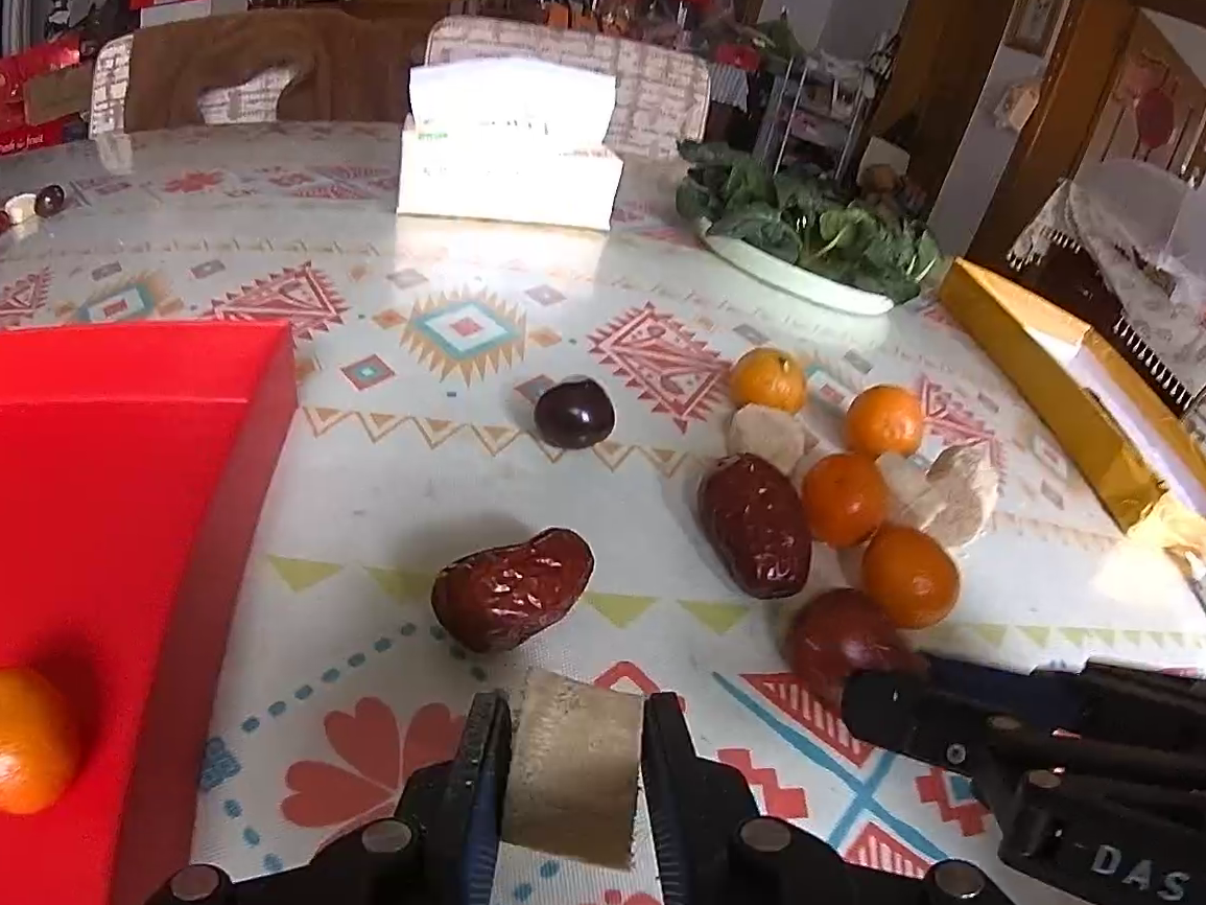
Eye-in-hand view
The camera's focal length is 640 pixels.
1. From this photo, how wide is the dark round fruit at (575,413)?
27 millimeters
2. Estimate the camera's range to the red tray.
158 millimeters
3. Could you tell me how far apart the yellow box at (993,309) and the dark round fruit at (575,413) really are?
422 millimeters
